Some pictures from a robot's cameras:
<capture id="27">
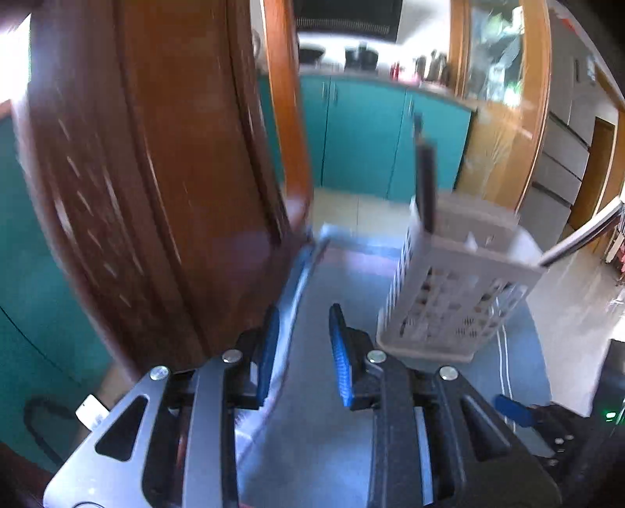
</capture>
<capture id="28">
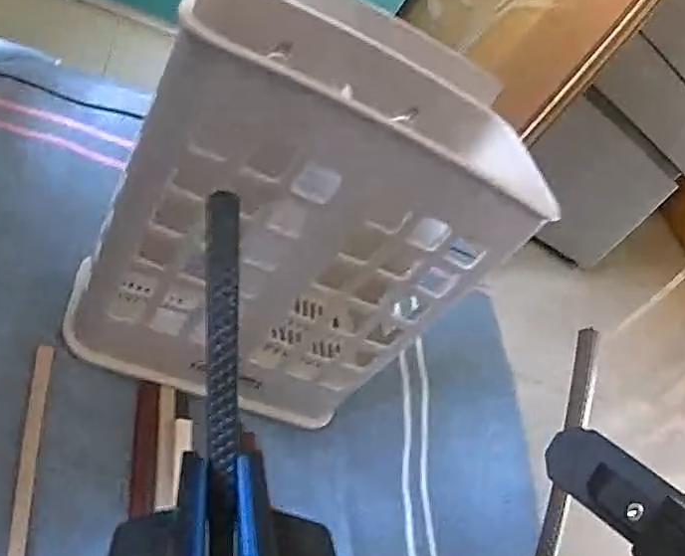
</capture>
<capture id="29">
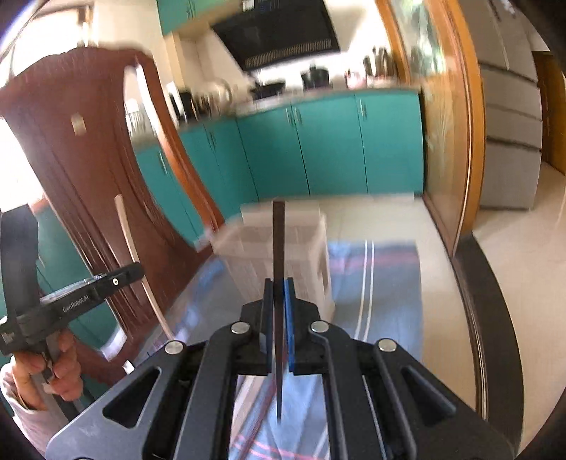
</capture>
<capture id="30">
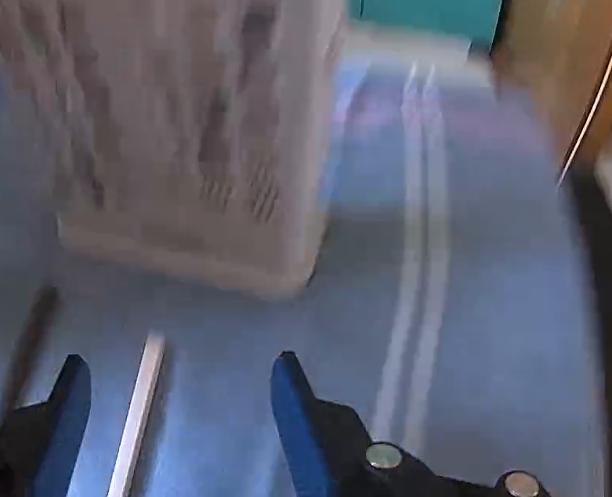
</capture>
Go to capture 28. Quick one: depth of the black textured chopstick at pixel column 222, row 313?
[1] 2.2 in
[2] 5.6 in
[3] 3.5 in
2
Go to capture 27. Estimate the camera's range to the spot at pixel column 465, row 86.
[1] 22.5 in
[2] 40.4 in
2
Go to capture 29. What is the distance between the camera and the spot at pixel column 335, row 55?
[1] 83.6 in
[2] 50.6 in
2
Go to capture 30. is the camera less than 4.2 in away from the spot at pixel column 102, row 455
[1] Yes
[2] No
2
